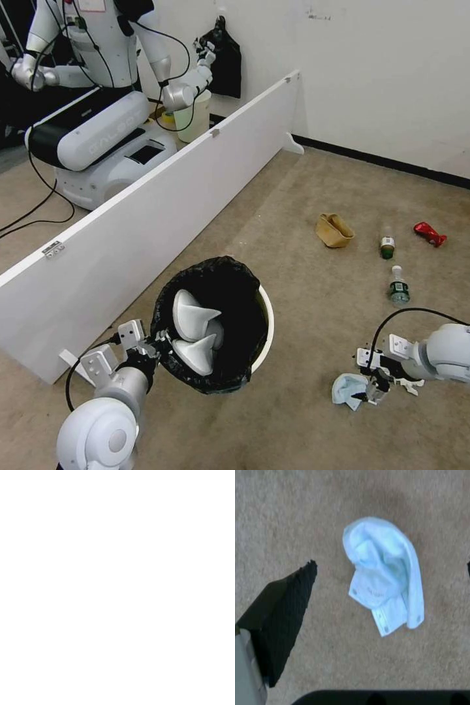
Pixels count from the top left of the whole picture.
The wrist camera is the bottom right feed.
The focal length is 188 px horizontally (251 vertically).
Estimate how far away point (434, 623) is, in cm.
26.5
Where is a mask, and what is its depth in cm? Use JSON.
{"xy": [385, 580], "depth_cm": 22.2}
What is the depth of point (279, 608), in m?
0.081
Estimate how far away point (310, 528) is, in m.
0.241
